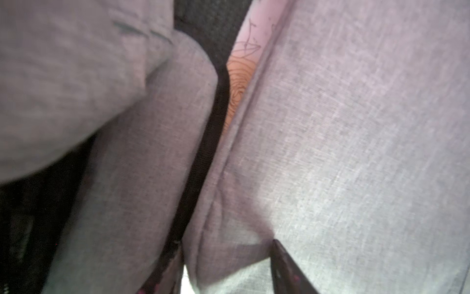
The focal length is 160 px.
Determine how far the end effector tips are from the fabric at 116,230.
About 5.8cm
